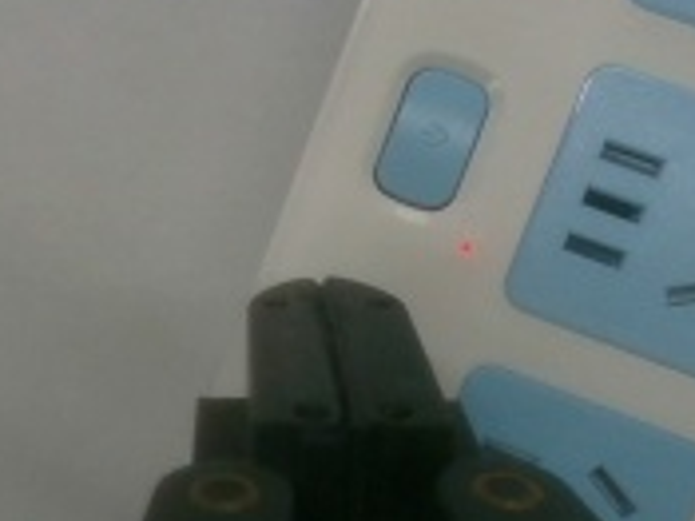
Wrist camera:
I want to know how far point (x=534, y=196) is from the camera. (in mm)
Close to 119 mm.
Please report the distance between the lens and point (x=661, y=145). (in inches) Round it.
Somewhere near 5 in.
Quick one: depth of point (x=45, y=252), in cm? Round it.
The camera is 15 cm from point (x=45, y=252).
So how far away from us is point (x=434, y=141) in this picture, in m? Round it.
Estimated at 0.12 m.
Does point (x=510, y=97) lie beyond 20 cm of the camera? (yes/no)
No
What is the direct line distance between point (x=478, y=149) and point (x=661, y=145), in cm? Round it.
I'd say 2 cm.
